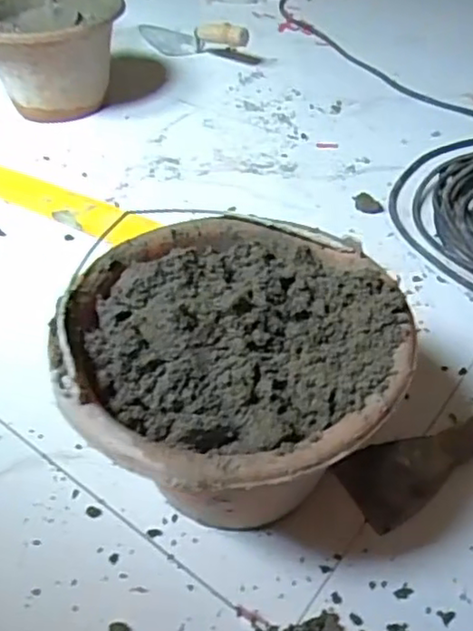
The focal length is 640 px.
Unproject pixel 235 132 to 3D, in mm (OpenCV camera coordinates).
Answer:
(-2, -294, 1022)

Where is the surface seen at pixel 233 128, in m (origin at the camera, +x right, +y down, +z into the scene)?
(-0.005, -0.306, 1.036)

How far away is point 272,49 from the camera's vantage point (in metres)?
1.310

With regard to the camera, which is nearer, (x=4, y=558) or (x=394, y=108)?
(x=4, y=558)

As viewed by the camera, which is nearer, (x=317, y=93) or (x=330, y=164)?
(x=330, y=164)

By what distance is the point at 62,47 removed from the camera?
0.985m

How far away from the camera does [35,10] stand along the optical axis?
111.1 centimetres

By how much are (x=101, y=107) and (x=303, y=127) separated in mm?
350

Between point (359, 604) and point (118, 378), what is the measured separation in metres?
0.240

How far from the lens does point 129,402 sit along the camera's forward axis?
44.5 centimetres

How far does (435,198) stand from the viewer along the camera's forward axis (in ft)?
2.731

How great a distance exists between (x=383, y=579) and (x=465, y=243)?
1.344 feet

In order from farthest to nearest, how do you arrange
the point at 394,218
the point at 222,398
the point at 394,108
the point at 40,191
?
the point at 394,108 → the point at 40,191 → the point at 394,218 → the point at 222,398

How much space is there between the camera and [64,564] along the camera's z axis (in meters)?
0.515

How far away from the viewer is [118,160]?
97.7 cm

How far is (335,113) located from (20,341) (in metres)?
0.648

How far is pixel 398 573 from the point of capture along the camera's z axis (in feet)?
1.611

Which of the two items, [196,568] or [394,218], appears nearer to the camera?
[196,568]

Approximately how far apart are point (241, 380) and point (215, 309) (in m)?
0.060

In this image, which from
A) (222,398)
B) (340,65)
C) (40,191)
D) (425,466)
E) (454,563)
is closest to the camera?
(222,398)

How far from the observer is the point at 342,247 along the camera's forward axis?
515mm

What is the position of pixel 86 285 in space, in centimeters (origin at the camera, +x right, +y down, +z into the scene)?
(-11.6, -2.4, 50.2)

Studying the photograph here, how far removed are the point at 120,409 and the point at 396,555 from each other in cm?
24.3
